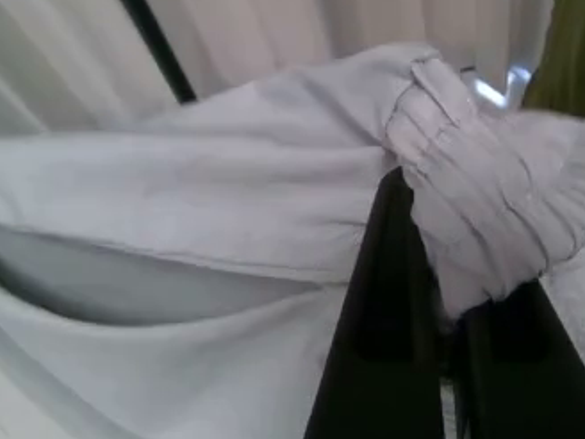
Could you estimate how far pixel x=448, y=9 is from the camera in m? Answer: Approximately 1.42 meters.
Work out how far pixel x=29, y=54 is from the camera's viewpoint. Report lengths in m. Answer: Around 1.53 meters.
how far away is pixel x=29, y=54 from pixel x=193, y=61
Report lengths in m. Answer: Approximately 0.40 meters.
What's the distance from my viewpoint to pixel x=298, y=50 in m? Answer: It's about 1.55 meters away.
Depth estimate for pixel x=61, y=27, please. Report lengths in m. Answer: Its depth is about 1.45 meters.
